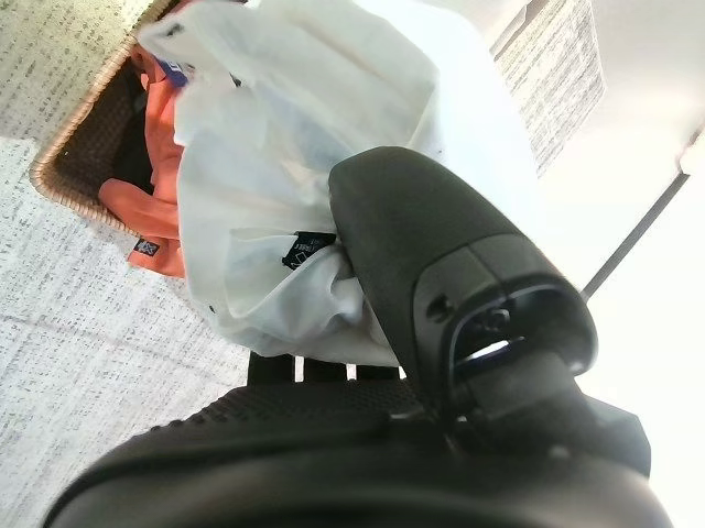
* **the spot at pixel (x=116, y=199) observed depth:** 44.6 centimetres
